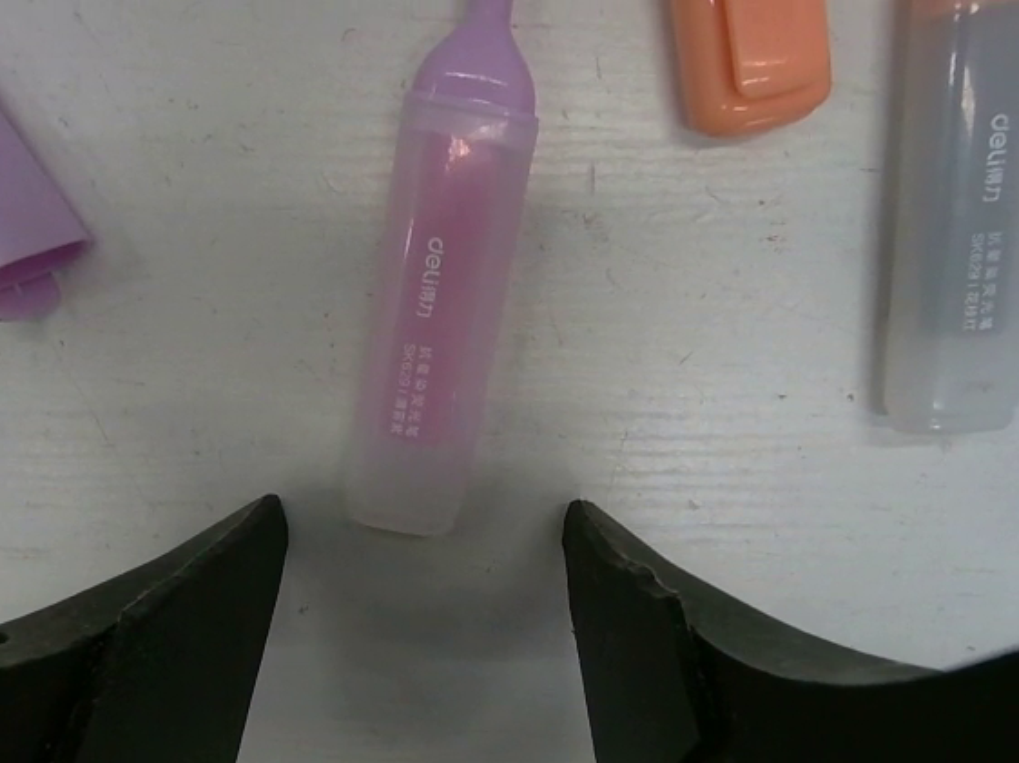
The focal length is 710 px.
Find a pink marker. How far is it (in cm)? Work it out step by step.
Pixel: (466, 140)
Opposite edges: (384, 250), (508, 272)
Span in pixels = sqrt((508 - 384)^2 + (272 - 250)^2) = 126 px
Real span: about 2.3 cm
Depth = focal length * real span / span in pixels = 710 * 2.3 / 126 = 13.0 cm
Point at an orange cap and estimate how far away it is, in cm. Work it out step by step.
Pixel: (753, 49)
Opposite edges: (680, 66), (828, 55)
Span in pixels = sqrt((828 - 680)^2 + (66 - 55)^2) = 148 px
Real span: about 2.3 cm
Depth = focal length * real span / span in pixels = 710 * 2.3 / 148 = 11.0 cm
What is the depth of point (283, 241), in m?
0.135
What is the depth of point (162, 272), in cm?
13.7
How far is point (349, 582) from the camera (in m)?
0.154
